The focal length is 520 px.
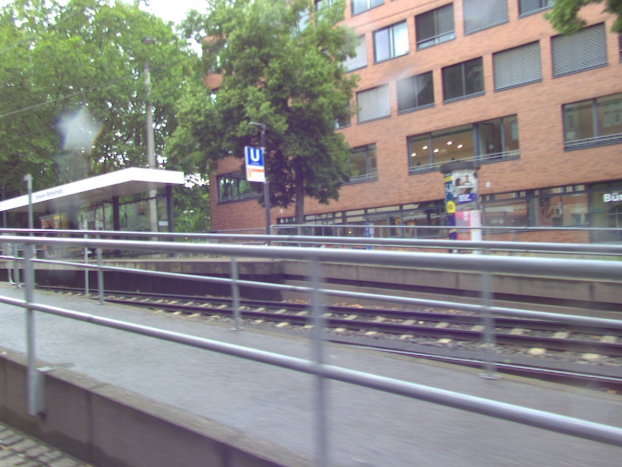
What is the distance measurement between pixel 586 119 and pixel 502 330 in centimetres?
2589

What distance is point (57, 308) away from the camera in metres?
5.55

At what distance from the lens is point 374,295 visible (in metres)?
12.1

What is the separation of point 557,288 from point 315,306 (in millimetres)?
4818

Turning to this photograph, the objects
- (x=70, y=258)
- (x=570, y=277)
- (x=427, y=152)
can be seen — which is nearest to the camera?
(x=570, y=277)

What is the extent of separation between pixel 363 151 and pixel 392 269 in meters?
23.4

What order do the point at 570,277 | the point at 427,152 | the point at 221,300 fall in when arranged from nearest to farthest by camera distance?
the point at 570,277 → the point at 221,300 → the point at 427,152

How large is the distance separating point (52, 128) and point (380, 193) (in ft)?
62.1

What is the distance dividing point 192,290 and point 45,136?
16022 mm

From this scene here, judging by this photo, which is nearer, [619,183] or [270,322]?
[270,322]

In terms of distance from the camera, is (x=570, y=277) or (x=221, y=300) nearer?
(x=570, y=277)

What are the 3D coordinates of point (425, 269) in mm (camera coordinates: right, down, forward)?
(2426, 751, 11315)

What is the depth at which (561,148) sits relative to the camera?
2564 cm

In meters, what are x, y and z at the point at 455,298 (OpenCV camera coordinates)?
(2.97, 1.31, 10.94)

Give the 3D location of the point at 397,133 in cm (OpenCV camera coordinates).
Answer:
(493, -561, 3065)

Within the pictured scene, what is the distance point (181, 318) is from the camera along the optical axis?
1055 centimetres

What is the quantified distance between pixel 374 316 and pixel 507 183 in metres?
19.2

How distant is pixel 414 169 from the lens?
30.3 m

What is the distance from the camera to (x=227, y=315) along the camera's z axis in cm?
1054

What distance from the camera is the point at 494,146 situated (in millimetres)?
30545

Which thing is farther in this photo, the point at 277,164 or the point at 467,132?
the point at 467,132

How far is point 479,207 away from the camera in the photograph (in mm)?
21875

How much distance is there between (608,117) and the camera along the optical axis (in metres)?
28.6
